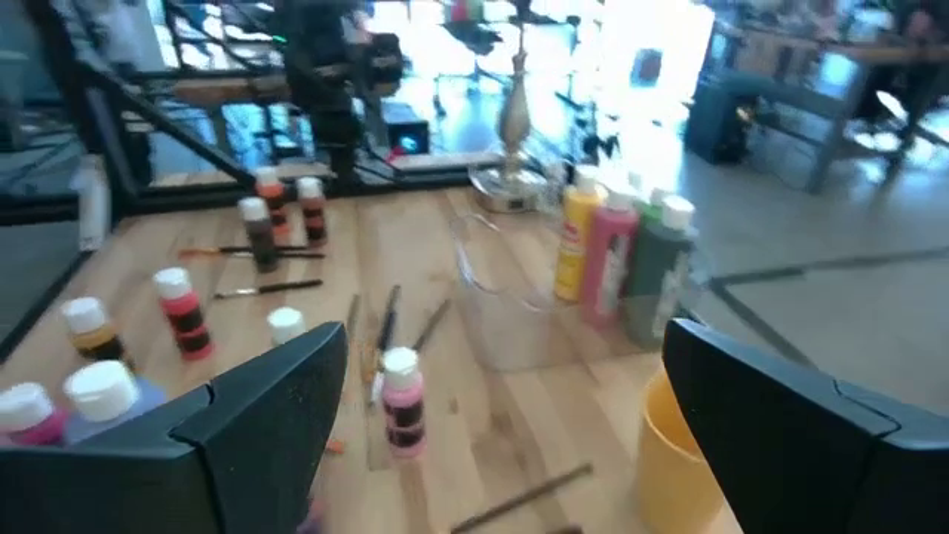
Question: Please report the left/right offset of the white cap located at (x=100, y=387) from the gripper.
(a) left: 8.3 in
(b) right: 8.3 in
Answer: (a) left: 8.3 in

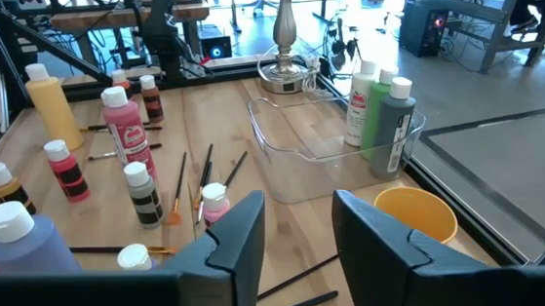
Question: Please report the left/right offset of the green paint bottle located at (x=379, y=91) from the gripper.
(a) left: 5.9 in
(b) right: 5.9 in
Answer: (b) right: 5.9 in

